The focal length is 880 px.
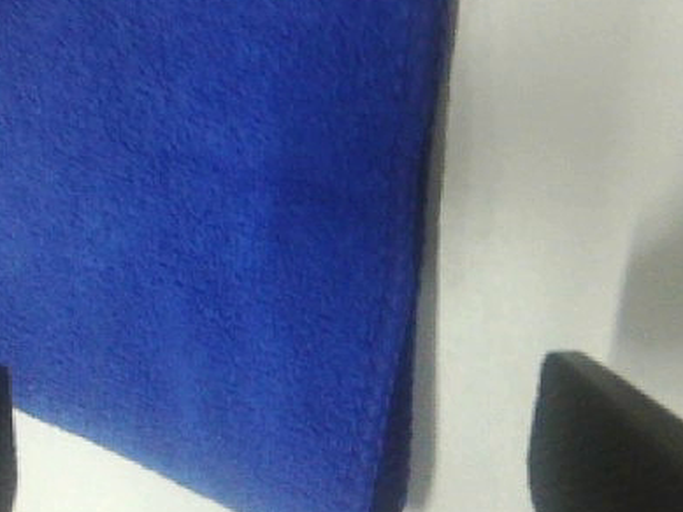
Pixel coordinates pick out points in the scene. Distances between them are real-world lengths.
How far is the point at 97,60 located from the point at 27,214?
0.042m

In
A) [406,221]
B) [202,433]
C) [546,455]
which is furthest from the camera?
[202,433]

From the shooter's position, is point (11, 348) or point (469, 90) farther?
point (11, 348)

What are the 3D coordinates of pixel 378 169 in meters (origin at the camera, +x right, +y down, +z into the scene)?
(0.006, -0.015, 0.147)

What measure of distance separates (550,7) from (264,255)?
0.066m

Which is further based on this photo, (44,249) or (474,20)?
(44,249)

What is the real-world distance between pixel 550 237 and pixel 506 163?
0.014 m

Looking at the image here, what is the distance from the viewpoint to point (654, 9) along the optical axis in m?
0.126

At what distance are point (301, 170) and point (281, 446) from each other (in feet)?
0.190

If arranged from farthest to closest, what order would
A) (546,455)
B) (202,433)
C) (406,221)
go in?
(202,433), (406,221), (546,455)

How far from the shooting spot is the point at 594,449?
106mm

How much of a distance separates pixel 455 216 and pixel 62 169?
82 millimetres

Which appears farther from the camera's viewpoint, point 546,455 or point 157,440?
point 157,440

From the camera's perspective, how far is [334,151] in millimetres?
149

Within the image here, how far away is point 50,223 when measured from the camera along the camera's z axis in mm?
184

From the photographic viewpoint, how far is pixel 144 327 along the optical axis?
0.598ft

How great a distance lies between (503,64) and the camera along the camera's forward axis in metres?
0.138

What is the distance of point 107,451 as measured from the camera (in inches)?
8.33

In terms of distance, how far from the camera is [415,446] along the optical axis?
172 millimetres

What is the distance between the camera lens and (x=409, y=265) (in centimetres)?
15.3

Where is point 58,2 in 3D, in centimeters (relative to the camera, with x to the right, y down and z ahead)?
(-5.4, -4.9, 16.2)

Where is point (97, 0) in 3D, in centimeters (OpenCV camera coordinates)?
(-4.5, -4.8, 15.8)

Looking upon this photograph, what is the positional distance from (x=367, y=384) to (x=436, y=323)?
0.017m
